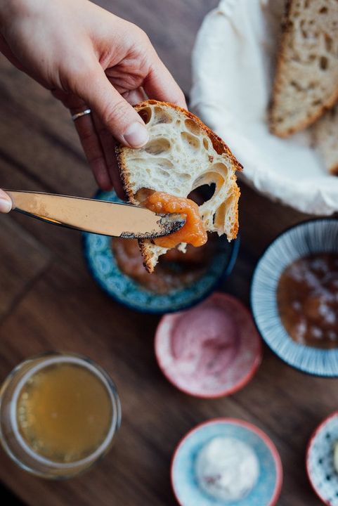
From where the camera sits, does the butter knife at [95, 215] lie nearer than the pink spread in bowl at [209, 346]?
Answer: Yes.
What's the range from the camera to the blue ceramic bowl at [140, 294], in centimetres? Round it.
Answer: 74
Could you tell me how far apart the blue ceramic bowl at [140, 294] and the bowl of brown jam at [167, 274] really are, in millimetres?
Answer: 29
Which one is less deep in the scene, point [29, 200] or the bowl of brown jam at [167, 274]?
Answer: point [29, 200]
